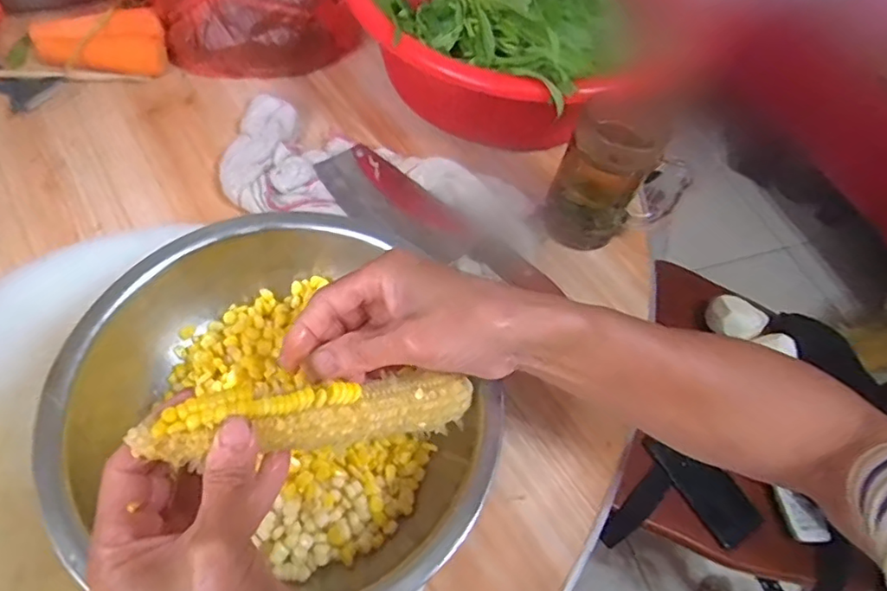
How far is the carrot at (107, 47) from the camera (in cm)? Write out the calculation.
Edges: (34, 50), (165, 41)
Real size ≈ 15.3 cm
Size in pixels = √((165 - 34)² + (50 - 41)²) = 131 px
Focal length ≈ 580 px
Distance from the camera = focal length · real size / size in pixels = 580 · 15.3 / 131 = 67.7 cm
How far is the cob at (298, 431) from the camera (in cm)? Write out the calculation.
Edges: (129, 447), (473, 392)
Real size ≈ 19.3 cm
Size in pixels = √((473 - 129)² + (447 - 392)²) = 348 px
Distance from the camera = focal length · real size / size in pixels = 580 · 19.3 / 348 = 32.2 cm
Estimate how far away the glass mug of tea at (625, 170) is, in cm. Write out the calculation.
Edges: (551, 182), (690, 182)
Real size ≈ 12.7 cm
Size in pixels = 690 - 551 = 139 px
Distance from the camera = focal length · real size / size in pixels = 580 · 12.7 / 139 = 53.0 cm
